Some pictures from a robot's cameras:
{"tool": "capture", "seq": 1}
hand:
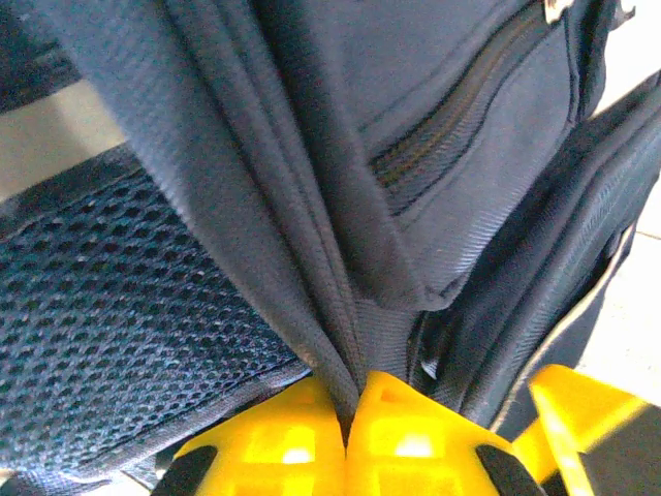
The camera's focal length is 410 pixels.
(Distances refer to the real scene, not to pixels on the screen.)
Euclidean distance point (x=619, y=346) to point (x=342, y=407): 704mm.
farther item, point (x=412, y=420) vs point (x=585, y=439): Point (x=585, y=439).
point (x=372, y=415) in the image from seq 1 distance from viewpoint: 71mm.
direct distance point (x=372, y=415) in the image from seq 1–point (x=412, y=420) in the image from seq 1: 7mm.
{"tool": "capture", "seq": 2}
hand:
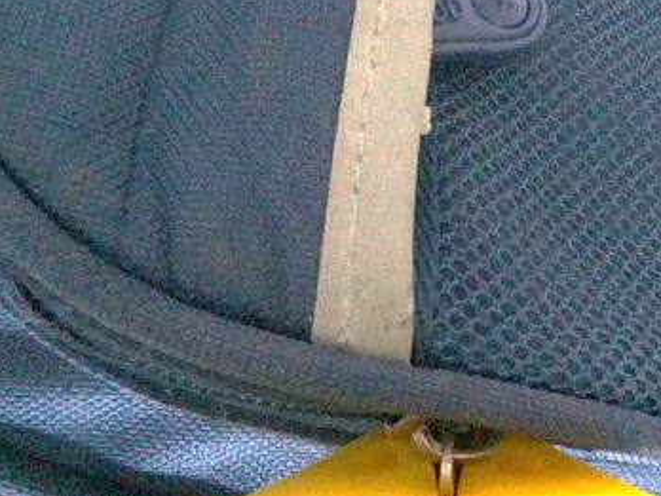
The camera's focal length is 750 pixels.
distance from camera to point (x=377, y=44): 91mm.
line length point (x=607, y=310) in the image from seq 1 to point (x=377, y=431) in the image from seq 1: 730mm.
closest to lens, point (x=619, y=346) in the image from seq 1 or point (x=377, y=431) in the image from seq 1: Point (x=377, y=431) in the image from seq 1.
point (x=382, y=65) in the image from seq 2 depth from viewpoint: 91mm.
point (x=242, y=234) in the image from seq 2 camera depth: 88mm.
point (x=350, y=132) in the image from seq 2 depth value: 90mm.
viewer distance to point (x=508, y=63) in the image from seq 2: 97mm.
